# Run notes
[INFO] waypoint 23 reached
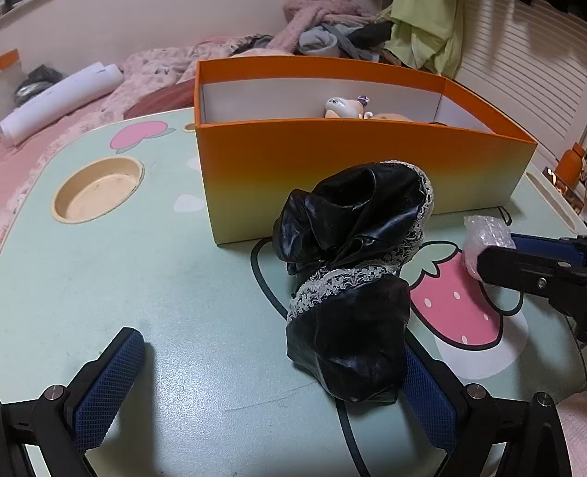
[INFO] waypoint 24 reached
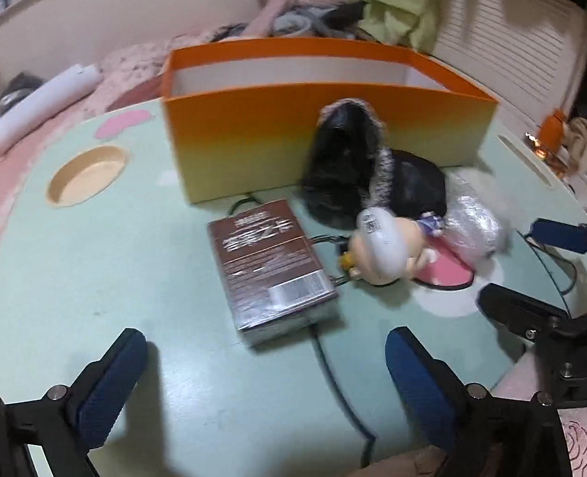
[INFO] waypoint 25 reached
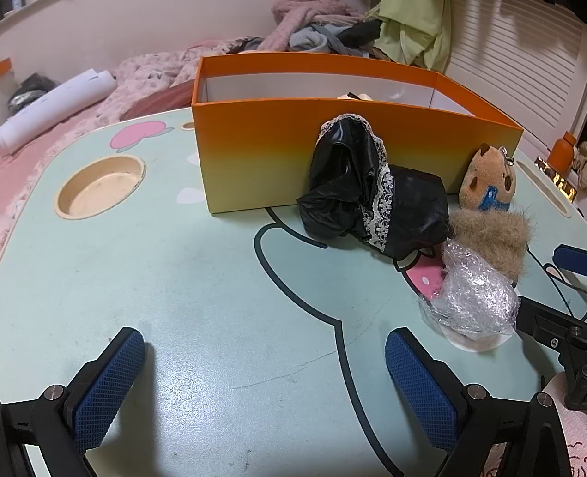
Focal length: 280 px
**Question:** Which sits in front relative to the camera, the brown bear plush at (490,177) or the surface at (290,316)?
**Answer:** Looking at the brown bear plush at (490,177) and the surface at (290,316), what sits nearer the lens is the surface at (290,316).

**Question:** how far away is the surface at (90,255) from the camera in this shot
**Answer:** The distance between the lens and the surface at (90,255) is 132 mm.

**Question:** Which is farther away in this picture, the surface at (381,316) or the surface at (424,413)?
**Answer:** Checking the surface at (381,316) against the surface at (424,413), the farther from the camera turns out to be the surface at (381,316).

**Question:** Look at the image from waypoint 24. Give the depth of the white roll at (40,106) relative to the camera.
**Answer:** From where the picture was taken, the white roll at (40,106) is about 605 mm away.

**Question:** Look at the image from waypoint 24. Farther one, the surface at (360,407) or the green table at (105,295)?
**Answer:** Ranking the surface at (360,407) and the green table at (105,295) by depth, the farther comes out as the green table at (105,295).

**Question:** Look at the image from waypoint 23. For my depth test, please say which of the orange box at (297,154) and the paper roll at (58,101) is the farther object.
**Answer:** Between the orange box at (297,154) and the paper roll at (58,101), the object deeper in the scene is the paper roll.

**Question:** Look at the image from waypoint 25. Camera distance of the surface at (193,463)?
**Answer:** Seen from the camera, the surface at (193,463) lies at a depth of 73 mm.

